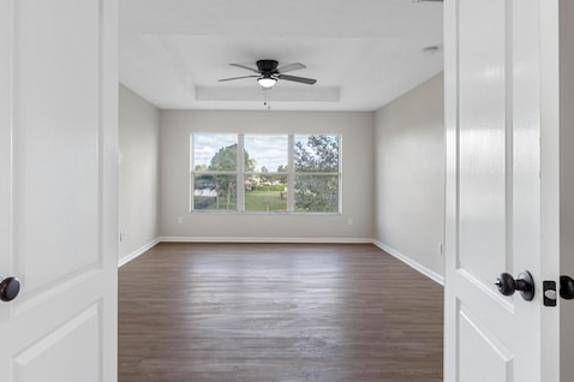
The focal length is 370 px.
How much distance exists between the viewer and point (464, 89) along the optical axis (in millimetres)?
1375

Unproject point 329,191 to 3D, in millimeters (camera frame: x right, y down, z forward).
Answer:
(815, 0, 7260)

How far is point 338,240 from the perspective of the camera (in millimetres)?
7090

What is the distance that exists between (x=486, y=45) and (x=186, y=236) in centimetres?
638

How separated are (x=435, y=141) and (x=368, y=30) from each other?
217 centimetres

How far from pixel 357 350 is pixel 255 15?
2.57m

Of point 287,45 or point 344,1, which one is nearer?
point 344,1

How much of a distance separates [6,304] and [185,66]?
14.2ft

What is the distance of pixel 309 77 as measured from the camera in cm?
534

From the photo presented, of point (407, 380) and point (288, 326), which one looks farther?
point (288, 326)

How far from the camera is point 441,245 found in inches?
181

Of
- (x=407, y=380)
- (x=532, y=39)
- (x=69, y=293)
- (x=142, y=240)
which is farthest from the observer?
(x=142, y=240)

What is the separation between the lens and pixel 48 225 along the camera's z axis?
1.05m

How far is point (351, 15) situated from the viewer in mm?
2769

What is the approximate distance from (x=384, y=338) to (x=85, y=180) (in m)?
2.51

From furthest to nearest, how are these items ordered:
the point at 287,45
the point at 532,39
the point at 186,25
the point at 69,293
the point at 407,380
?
1. the point at 287,45
2. the point at 186,25
3. the point at 407,380
4. the point at 69,293
5. the point at 532,39

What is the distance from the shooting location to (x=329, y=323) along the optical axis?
10.5ft

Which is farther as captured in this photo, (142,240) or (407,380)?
(142,240)

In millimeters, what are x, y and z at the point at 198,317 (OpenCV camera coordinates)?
(-780, 1104, 3253)

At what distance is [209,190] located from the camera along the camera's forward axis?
7063 millimetres

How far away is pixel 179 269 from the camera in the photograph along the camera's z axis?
491 centimetres

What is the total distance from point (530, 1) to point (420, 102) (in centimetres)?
442

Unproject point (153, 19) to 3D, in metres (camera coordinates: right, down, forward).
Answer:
(-1.06, -1.36, 2.80)
